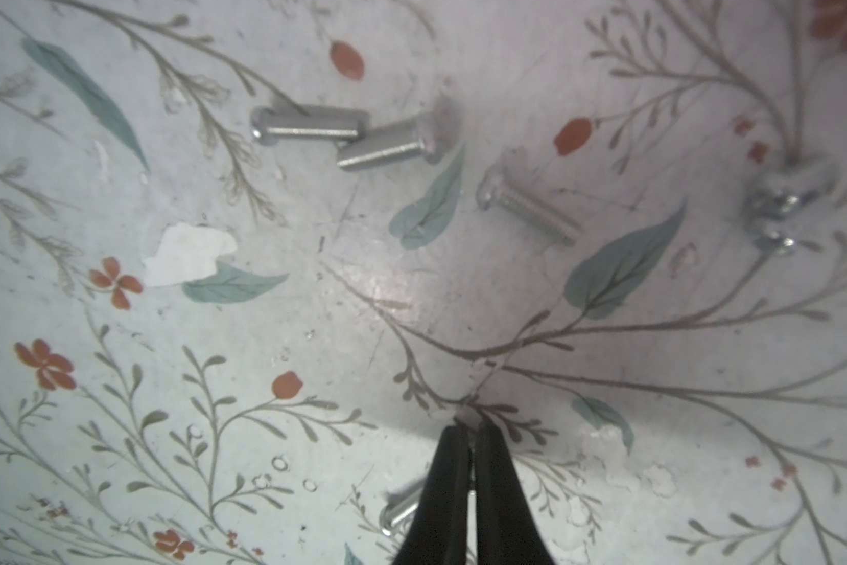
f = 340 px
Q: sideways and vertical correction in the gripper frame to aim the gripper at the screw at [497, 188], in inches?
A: Right by 0.2 inches and up by 2.6 inches
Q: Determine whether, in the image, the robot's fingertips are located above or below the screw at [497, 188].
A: Below
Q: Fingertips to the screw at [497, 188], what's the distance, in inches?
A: Around 2.6 inches
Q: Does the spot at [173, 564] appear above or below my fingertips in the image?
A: Below
